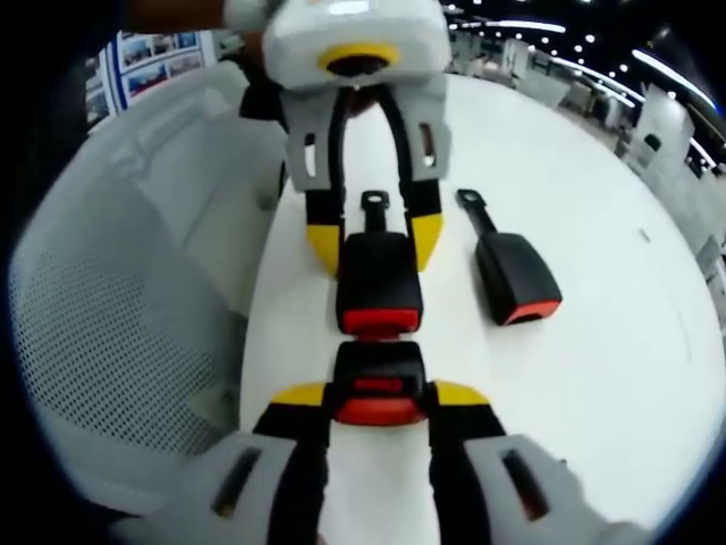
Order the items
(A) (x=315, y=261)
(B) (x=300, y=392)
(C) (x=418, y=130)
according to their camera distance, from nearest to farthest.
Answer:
1. (B) (x=300, y=392)
2. (C) (x=418, y=130)
3. (A) (x=315, y=261)

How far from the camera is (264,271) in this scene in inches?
7.35

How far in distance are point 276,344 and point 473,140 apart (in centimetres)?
41.5

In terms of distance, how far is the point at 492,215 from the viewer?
219 mm

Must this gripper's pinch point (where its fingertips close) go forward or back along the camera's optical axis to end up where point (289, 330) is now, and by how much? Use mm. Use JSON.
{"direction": "forward", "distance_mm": 31}

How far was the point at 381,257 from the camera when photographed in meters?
0.154

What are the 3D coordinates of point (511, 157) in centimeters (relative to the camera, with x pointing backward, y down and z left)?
(-30.6, -20.0, -23.0)

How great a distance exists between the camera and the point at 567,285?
0.548 ft

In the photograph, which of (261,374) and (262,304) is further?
(262,304)

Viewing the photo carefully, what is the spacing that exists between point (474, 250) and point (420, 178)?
9.2 cm

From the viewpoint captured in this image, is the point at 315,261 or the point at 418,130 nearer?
the point at 418,130

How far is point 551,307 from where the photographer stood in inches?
5.20

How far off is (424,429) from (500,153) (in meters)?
0.392

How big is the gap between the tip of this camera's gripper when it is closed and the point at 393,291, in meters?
0.057

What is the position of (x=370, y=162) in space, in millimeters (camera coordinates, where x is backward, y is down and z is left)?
(-281, -148, -1)

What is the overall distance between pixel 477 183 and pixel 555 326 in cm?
18.7

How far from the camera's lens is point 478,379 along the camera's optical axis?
0.132 metres

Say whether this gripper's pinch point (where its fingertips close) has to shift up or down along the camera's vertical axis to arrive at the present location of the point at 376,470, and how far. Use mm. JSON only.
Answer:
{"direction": "down", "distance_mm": 46}

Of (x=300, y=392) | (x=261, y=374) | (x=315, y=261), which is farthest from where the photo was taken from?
(x=315, y=261)

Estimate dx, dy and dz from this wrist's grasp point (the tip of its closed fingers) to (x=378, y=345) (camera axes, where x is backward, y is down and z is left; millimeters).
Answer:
(-2, -26, -1)

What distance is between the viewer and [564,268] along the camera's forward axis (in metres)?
0.178

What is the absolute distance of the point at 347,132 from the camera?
351mm

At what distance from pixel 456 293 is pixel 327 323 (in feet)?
0.311

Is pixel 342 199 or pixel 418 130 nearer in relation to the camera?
pixel 418 130

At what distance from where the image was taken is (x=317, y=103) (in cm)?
10.2

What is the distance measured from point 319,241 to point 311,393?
94 mm

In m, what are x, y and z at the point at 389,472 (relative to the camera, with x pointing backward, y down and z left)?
(-0.103, 0.108, -0.011)
